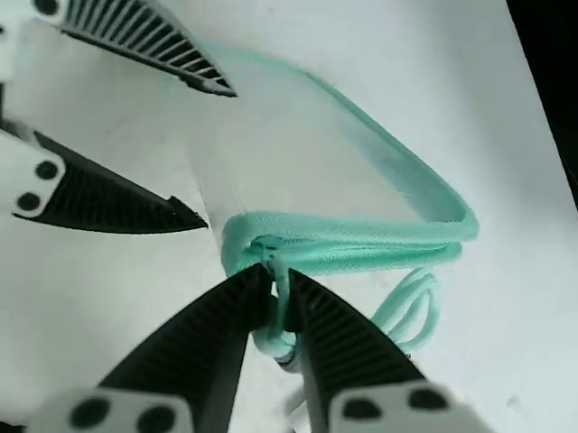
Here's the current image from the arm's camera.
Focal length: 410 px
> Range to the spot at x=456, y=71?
38.2 centimetres
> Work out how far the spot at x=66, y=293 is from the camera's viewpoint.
26.9 centimetres
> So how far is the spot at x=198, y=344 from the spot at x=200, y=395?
1.5 centimetres
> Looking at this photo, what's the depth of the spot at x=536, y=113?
41.6 centimetres
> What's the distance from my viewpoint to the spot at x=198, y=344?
9.3 centimetres
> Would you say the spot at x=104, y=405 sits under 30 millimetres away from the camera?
No
